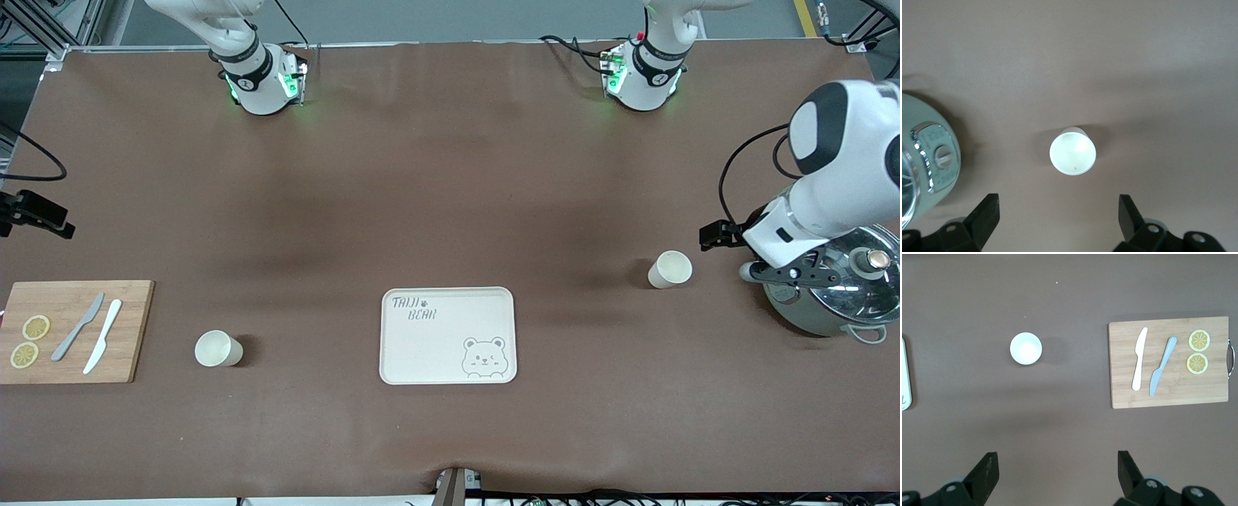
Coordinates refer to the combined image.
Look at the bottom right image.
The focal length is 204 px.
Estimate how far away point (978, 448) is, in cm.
58.3
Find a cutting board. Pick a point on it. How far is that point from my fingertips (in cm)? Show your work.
Where the fingertips would meet: at (1057, 454), depth ≈ 16.4 cm
Cutting board: at (1186, 387), depth ≈ 55.9 cm
Forward = object depth − fingertip depth = 55.9 − 16.4 = 39.5 cm
Right of the fingertips ≈ 32.8 cm
Down from the fingertips ≈ -4.1 cm
Total distance = √(forward² + right² + down²) = √(39.5² + 32.8² + (-4.1)²) = 51.5 cm
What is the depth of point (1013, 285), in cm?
55.3
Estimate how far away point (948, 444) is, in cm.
58.2
